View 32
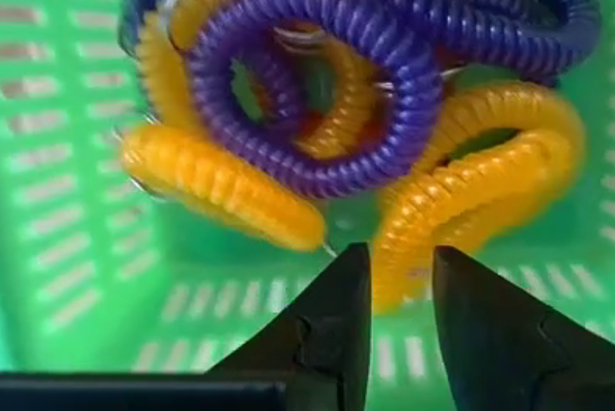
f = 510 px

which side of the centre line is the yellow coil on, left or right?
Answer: left
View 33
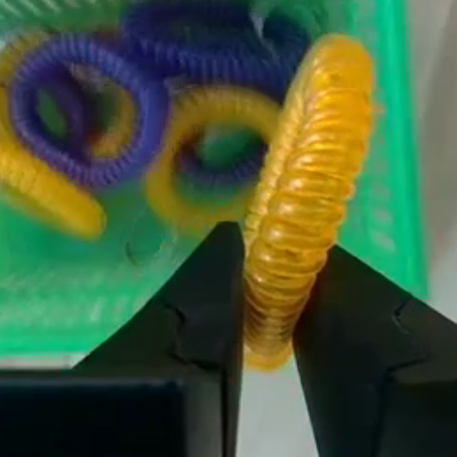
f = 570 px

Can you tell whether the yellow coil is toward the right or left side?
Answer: right
